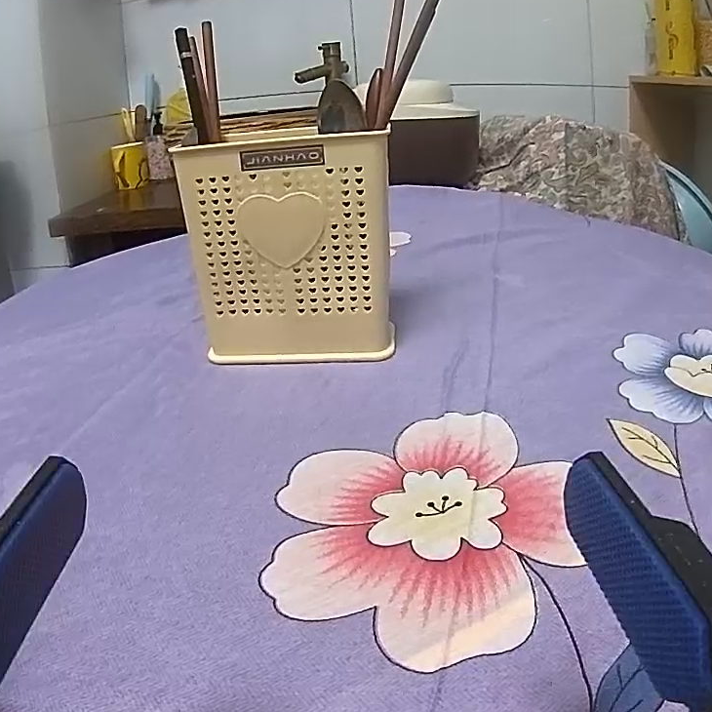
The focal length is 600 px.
To pick up the cream utensil holder at (287,212), how wide is it across?
129 mm.

What's the spatial distance between the cream utensil holder at (287,212) and the purple flowered cloth at (325,674)?
270 mm.

